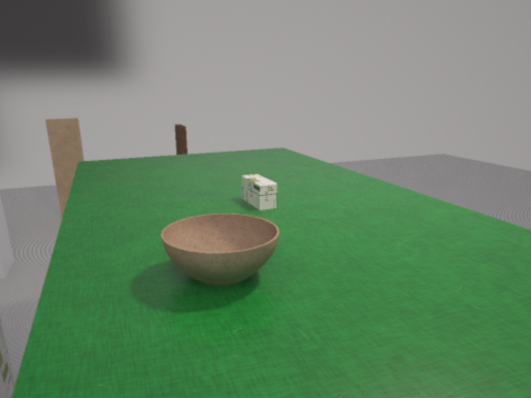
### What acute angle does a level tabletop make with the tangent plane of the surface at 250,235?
About 61°

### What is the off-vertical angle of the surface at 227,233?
About 30°

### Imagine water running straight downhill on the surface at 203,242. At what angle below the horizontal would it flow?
About 52°

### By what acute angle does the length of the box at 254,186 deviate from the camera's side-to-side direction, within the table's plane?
About 65°

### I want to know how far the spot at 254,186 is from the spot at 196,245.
About 25.7 cm

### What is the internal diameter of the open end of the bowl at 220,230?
About 12.9 cm

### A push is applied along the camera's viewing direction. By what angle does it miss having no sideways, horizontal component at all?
About 75°

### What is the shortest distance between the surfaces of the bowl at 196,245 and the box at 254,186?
About 19.9 cm

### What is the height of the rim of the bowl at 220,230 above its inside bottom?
About 5.2 cm

